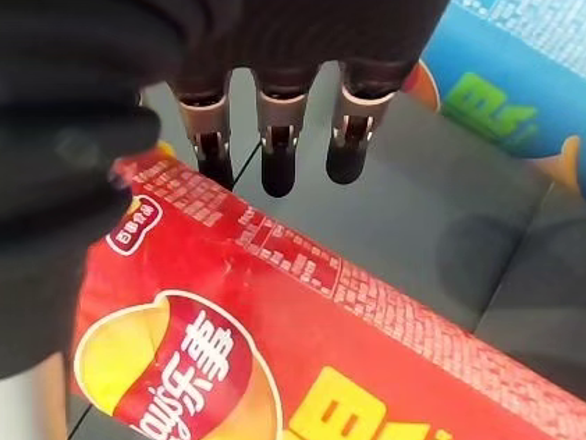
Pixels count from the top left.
[request] Please report the distance between the lens and point (x=451, y=195).
[reply] 33.8cm
[request] I want to know how far point (x=141, y=293) is from the camera.
[reply] 9.5cm
[request] Point (x=64, y=276) or point (x=176, y=261), which one's closer?
[reply] point (x=64, y=276)
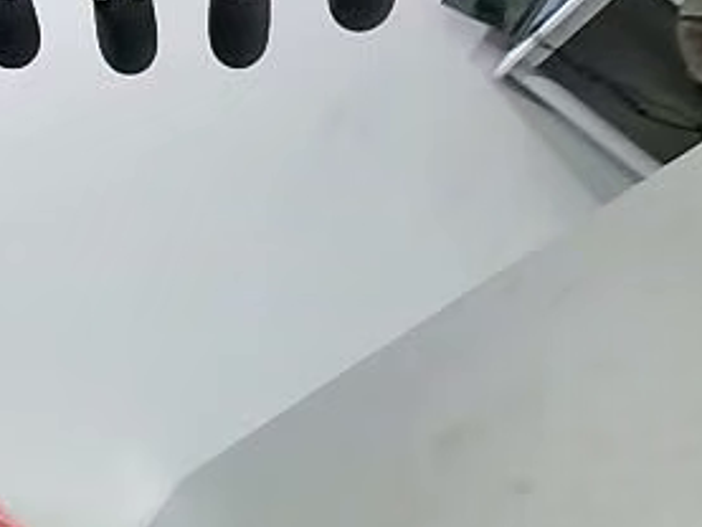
[request] Please report the distance between the lens and point (x=548, y=439).
[reply] 47.9cm
[request] I want to know how far point (x=675, y=416) is from the camera.
[reply] 40.8cm
